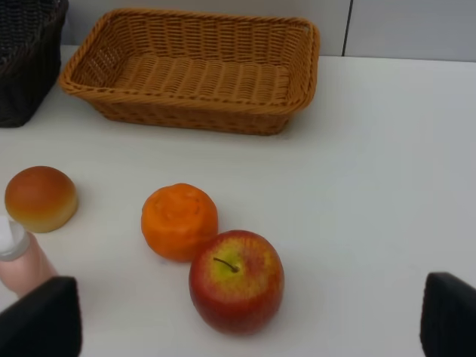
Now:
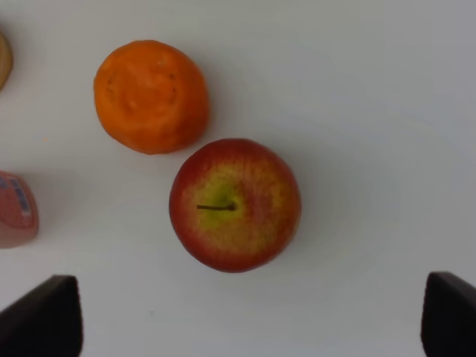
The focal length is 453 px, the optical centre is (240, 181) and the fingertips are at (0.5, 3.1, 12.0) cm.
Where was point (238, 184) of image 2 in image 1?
[241, 252]
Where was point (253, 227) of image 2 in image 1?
[251, 278]
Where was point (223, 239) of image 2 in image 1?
[229, 287]
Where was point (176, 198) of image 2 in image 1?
[196, 262]
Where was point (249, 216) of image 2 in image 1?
[248, 272]
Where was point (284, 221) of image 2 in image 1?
[272, 276]
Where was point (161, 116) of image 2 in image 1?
[187, 223]
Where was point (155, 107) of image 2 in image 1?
[184, 217]
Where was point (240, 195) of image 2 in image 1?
[241, 260]
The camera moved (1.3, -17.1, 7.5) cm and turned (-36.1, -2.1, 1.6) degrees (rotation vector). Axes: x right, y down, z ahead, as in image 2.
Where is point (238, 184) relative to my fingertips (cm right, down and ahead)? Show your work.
Match in image 1: (241, 252)
Lens distortion: small
Corrected for the turn = (241, 252) rotated by (36.1, 2.1, -1.6) degrees = (257, -52)
Shift in y = -52 - 184 = -236 px
Pixels from centre = -52 - 181 = -233 px
Depth = (focal length * move down - pixels from centre * move ahead) / shift = (453 * (-17.1) - (-233) * 7.5) / (-236) = (-7746.3 - (-1747.5)) / (-236) = -5998.8 / (-236) = 25.4 cm
Right of the camera = (x - centre x) * depth / focal length = (238 - 240) * 25.4 / 453 = -0.1 cm
Down from the camera = (y - centre y) * depth / focal length = (184 - 181) * 25.4 / 453 = 0.2 cm
Offset = (right, down, depth) - fingertips = (-0.1, 0.2, 25.4) - (0.5, 3.1, 12.0) = (-0.6, -2.9, 13.4) cm
Would the fingertips close on that exact spot? no
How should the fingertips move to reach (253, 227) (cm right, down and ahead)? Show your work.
Match in image 1: (251, 278)
Lens distortion: small
Corrected for the turn = (251, 278) rotated by (36.1, 2.1, -1.6) degrees = (268, -22)
Shift in y = -22 - 227 = -249 px
Pixels from centre = -22 - 181 = -203 px
Depth = (focal length * move down - pixels from centre * move ahead) / shift = (453 * (-17.1) - (-203) * 7.5) / (-249) = (-7746.3 - (-1522.5)) / (-249) = -6223.8 / (-249) = 25.0 cm
Right of the camera = (x - centre x) * depth / focal length = (253 - 240) * 25.0 / 453 = 0.7 cm
Down from the camera = (y - centre y) * depth / focal length = (227 - 181) * 25.0 / 453 = 2.5 cm
Offset = (right, down, depth) - fingertips = (0.7, 2.5, 25.0) - (0.5, 3.1, 12.0) = (0.2, -0.6, 13.0) cm
Would the fingertips close on that exact spot? no
